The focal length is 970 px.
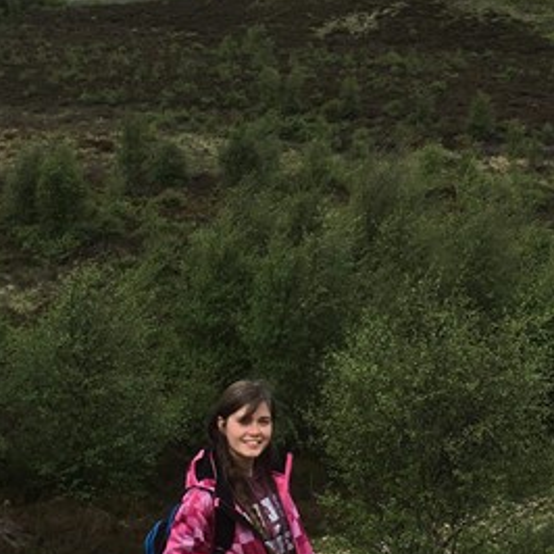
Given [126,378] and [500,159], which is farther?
[500,159]

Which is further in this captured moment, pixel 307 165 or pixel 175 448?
pixel 307 165

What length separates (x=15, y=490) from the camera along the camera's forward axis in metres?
17.5

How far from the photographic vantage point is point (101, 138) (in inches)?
2113

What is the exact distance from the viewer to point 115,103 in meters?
64.1

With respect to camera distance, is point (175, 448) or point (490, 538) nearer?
point (490, 538)

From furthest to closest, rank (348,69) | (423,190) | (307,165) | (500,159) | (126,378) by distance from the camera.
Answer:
(348,69) → (500,159) → (307,165) → (423,190) → (126,378)

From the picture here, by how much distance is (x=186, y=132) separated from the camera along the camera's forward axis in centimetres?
5648

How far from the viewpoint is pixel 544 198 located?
4298 centimetres

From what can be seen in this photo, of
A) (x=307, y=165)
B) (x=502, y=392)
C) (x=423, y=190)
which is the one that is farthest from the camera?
(x=307, y=165)

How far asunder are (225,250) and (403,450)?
37.7 feet

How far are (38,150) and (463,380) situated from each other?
1116 inches

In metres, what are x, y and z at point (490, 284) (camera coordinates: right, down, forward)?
(5.72, 0.18, 25.91)

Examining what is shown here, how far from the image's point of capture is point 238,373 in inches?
938

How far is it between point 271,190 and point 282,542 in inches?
1189

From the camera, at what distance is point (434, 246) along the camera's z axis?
1028 inches

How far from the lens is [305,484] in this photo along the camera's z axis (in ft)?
70.7

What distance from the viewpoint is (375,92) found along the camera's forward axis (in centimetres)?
6483

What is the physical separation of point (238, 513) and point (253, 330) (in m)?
17.2

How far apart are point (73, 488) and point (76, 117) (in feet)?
149

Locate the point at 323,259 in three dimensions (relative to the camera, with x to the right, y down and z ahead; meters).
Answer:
(1.13, -0.44, 23.24)

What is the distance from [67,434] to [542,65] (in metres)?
61.6

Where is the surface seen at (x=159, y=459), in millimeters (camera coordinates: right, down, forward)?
(-2526, 3905, 21015)
